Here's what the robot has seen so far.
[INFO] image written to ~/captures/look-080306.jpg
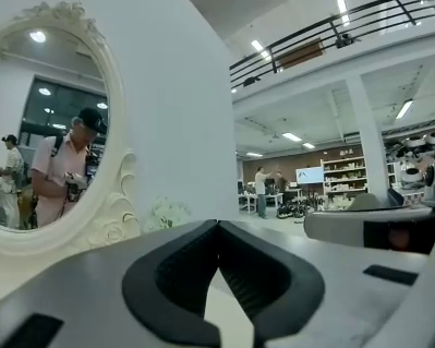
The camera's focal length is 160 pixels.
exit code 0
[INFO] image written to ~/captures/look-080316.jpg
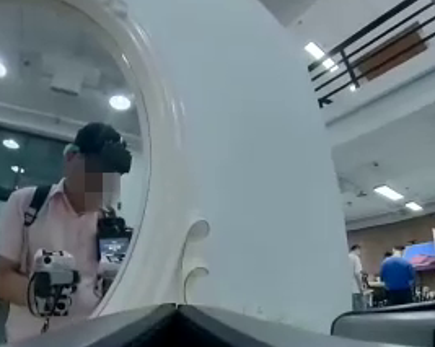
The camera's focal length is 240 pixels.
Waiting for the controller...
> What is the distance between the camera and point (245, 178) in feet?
About 1.5 ft.
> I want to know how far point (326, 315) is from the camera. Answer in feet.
About 1.8 ft.
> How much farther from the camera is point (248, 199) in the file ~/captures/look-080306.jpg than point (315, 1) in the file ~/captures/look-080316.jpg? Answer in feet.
6.4 ft.
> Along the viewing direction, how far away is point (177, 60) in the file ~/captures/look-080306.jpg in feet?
About 2.0 ft.
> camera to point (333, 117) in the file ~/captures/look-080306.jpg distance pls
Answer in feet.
About 11.4 ft.
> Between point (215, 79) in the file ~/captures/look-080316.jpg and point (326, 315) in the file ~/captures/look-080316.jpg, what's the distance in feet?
About 2.0 ft.
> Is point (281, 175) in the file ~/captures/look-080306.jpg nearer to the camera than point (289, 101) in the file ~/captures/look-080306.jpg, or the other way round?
Point (289, 101) in the file ~/captures/look-080306.jpg.
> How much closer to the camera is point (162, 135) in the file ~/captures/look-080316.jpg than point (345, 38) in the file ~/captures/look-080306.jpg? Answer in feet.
4.5 ft.
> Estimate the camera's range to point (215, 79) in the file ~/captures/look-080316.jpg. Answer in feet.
About 1.6 ft.
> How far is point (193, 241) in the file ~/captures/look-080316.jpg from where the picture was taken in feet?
About 1.0 ft.
